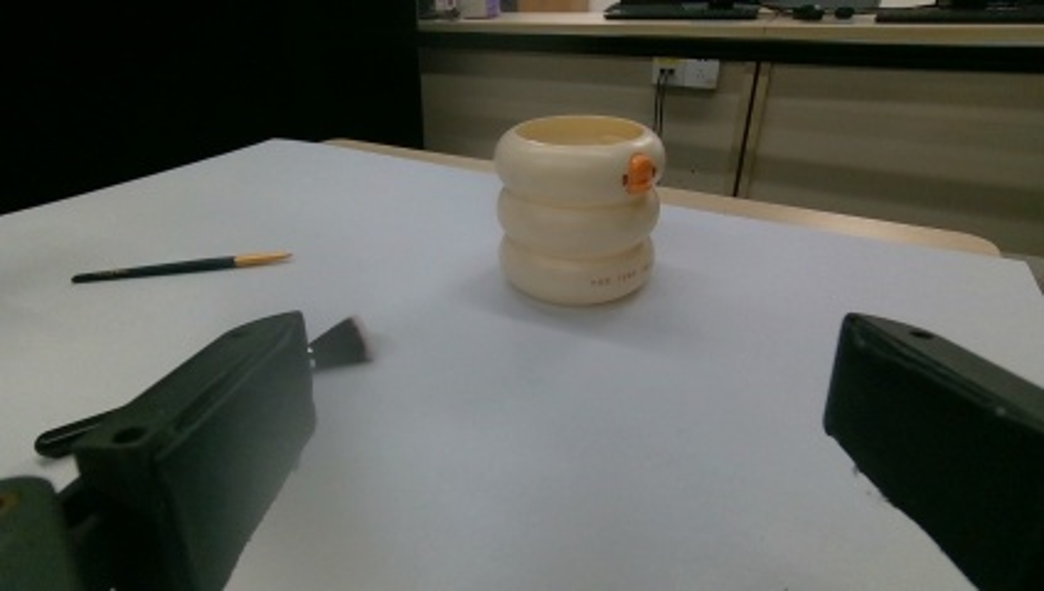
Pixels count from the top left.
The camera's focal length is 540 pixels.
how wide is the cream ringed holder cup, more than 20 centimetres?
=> No.
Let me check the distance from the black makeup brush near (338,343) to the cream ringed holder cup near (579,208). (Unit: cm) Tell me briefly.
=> They're about 15.1 centimetres apart.
